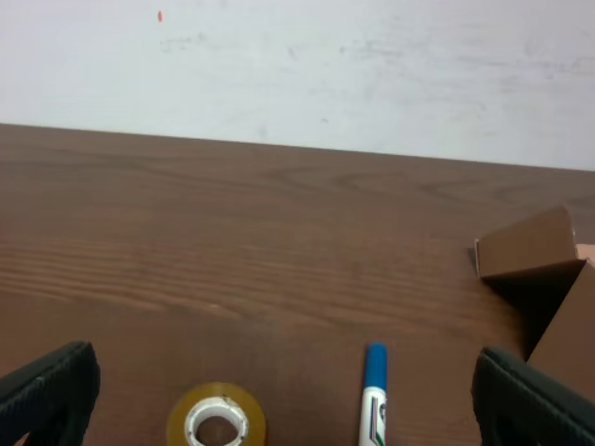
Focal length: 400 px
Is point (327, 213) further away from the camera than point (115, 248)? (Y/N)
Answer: Y
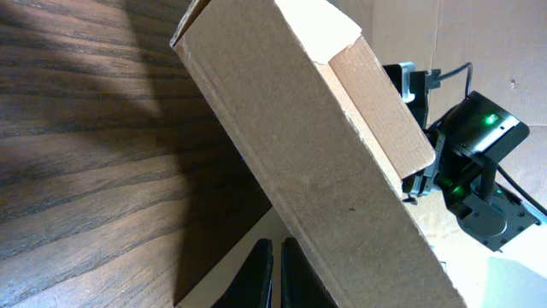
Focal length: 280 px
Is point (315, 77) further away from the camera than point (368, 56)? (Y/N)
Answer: N
